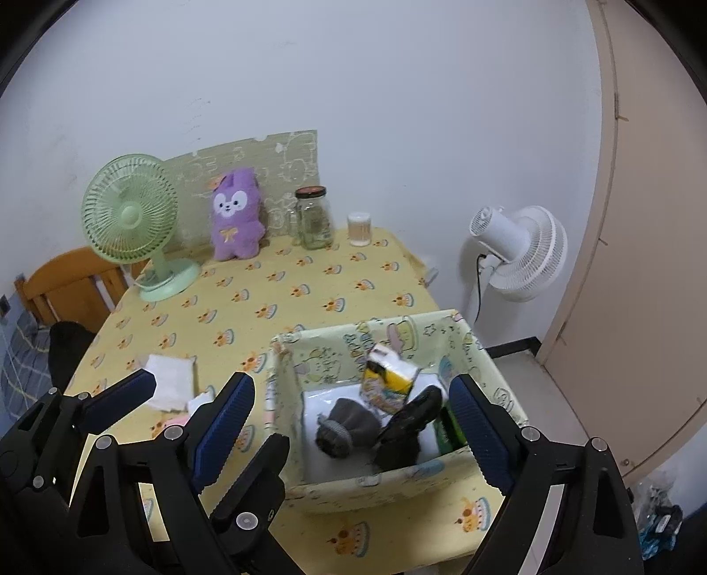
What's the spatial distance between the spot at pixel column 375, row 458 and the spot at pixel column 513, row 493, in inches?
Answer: about 7.6 inches
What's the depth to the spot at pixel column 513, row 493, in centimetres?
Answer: about 4.7 centimetres
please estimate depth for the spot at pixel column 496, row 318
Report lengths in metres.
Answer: about 1.050 metres
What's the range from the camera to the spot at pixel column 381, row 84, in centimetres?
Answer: about 50.9 centimetres
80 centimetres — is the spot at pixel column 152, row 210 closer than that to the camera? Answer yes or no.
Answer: yes
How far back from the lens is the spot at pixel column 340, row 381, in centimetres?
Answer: about 29.7 centimetres
